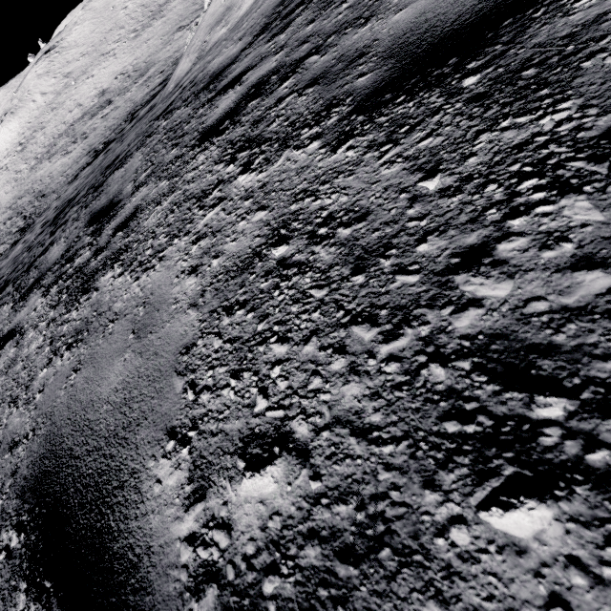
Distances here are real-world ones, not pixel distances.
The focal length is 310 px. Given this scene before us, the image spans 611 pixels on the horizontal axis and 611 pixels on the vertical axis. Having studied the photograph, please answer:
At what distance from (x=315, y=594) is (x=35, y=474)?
169 cm

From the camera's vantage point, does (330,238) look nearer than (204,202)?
Yes

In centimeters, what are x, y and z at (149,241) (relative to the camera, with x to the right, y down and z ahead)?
(-123, -51, 240)

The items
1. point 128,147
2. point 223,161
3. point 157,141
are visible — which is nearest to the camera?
point 223,161

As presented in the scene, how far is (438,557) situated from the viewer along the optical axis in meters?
0.52

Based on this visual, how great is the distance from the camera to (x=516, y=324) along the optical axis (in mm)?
649

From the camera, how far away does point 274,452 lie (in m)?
0.82

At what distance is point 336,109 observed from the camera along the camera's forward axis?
64.7 inches

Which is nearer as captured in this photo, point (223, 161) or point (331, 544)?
point (331, 544)

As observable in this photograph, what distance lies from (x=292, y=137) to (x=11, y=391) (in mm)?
2977

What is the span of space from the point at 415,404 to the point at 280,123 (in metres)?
1.98

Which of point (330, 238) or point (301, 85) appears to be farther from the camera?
point (301, 85)

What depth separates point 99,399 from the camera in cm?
156

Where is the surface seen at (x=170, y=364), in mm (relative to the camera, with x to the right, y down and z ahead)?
(-595, 259, 1347)

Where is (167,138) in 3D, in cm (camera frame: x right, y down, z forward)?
(-184, -222, 407)

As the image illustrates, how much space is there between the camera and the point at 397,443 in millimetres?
662

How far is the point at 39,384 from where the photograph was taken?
87.2 inches

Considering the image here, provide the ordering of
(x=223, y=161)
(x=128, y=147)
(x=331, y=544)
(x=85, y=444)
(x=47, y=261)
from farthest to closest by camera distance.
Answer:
(x=128, y=147) → (x=47, y=261) → (x=223, y=161) → (x=85, y=444) → (x=331, y=544)

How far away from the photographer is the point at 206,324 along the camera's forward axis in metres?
1.34

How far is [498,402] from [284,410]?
0.53m

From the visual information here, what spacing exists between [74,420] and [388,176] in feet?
6.28

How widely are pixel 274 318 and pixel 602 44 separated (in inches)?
50.7

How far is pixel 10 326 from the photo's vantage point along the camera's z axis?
161 inches
